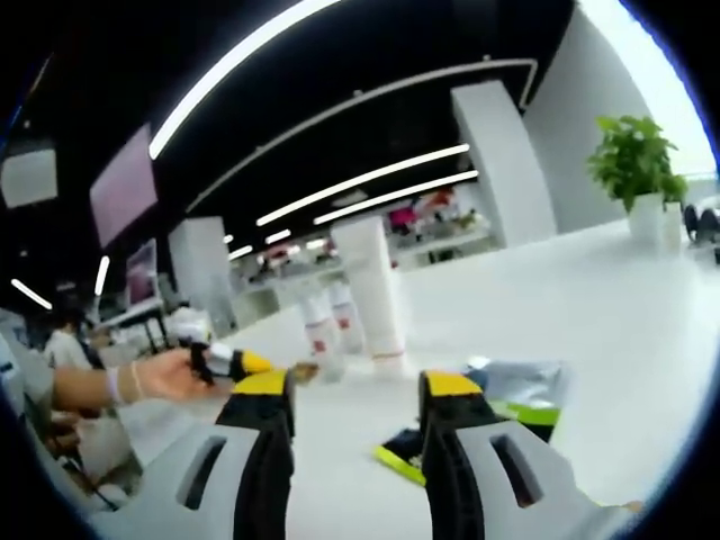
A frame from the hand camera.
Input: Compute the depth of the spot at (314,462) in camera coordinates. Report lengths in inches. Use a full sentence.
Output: In this image, the depth of the spot at (314,462) is roughly 6.2 in.
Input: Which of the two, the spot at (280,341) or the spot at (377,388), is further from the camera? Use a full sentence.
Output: Ranking the spot at (280,341) and the spot at (377,388) by depth, the farther comes out as the spot at (280,341).
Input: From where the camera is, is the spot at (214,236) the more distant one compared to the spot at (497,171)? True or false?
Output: True.
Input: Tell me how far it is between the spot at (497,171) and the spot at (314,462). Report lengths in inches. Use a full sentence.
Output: Going straight from the spot at (497,171) to the spot at (314,462) covers 119.3 in.
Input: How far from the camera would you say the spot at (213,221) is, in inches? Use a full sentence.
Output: The spot at (213,221) appears at a camera distance of 158.2 in.
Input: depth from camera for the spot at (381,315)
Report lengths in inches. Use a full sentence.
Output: The distance from the camera to the spot at (381,315) is 10.3 in.
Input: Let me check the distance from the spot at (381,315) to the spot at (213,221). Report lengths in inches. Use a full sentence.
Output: In the real scene, the spot at (381,315) and the spot at (213,221) are separated by 190.0 in, point to point.
